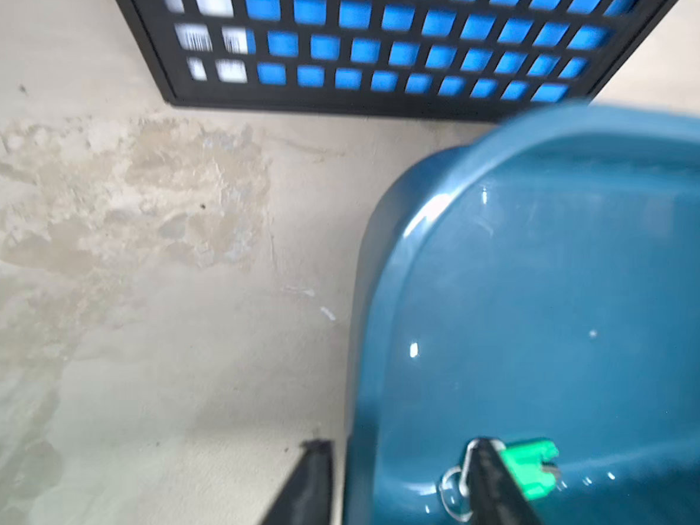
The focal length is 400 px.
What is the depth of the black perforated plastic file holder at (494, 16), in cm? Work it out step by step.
True span: about 24.9 cm
Opposite edges: (120, 5), (671, 5)
Span in pixels = 671 - 120 = 551 px
Depth = focal length * true span / span in pixels = 400 * 24.9 / 551 = 18.1 cm
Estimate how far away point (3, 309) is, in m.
0.175
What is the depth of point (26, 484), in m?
0.156
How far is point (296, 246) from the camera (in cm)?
21.0
